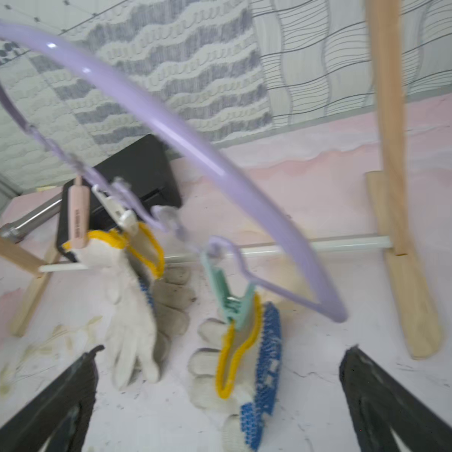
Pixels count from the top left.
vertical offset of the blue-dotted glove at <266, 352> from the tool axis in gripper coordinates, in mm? Down by 130 mm.
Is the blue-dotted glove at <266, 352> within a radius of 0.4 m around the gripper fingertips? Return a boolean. True
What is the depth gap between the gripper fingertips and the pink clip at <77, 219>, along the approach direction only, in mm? 181 mm.
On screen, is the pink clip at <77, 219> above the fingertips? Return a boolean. True.
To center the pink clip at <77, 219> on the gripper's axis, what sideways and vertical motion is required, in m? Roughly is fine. Left by 0.15 m, then down by 0.03 m.
